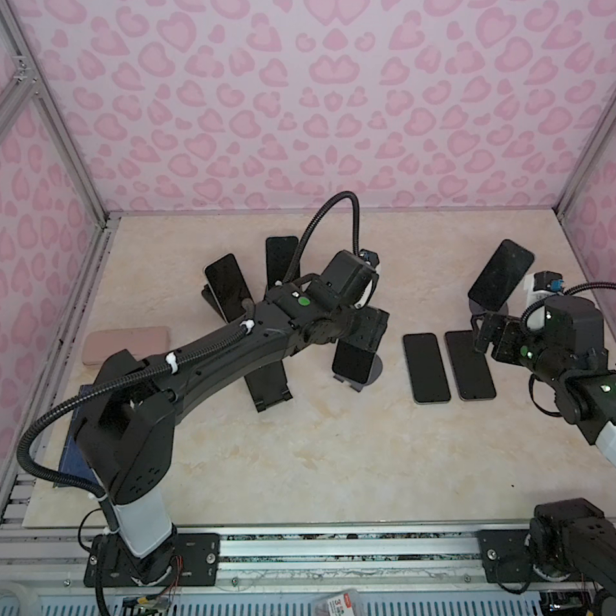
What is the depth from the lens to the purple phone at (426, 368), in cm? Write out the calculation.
Physical span ≈ 14.0 cm
Opposite edges: (418, 333), (434, 402)
Span in the image = √((434 - 418)² + (402 - 333)²) = 71 px
Focal length ≈ 480 px
Distance from the camera = focal length × physical span / span in the image = 480 × 14.0 / 71 = 94.6 cm
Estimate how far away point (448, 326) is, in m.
1.035
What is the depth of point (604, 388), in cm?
55.5
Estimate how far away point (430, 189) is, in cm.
122.0
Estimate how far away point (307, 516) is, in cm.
79.1
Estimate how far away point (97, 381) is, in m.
0.478
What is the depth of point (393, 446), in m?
0.863
